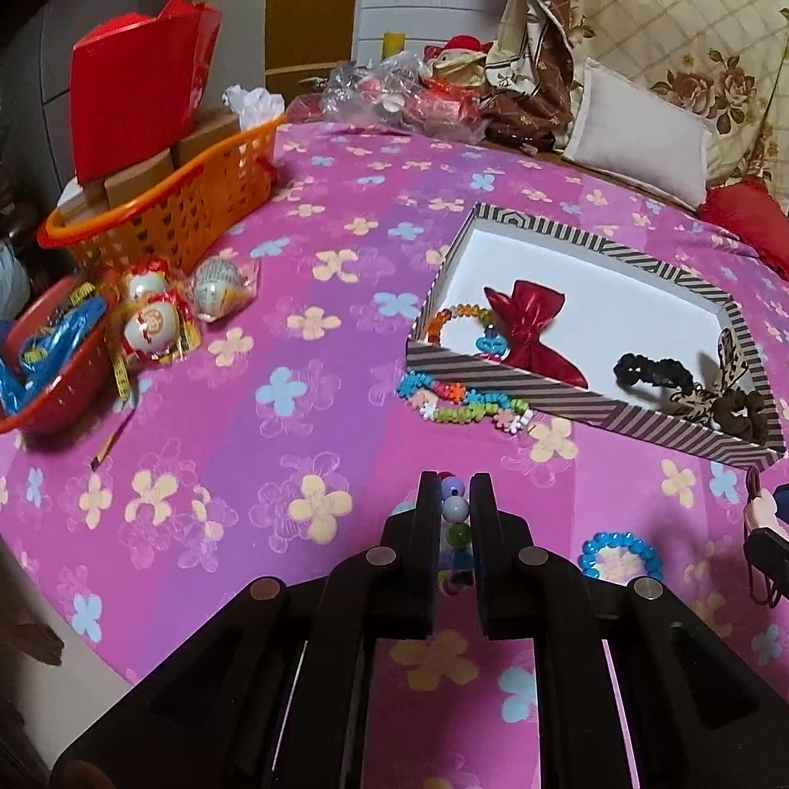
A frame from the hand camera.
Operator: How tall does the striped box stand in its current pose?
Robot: It's 3.0 cm tall.
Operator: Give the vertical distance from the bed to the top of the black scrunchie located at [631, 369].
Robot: It reaches 4.0 cm.
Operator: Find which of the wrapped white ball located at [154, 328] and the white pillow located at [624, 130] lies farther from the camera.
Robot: The farther one is the white pillow.
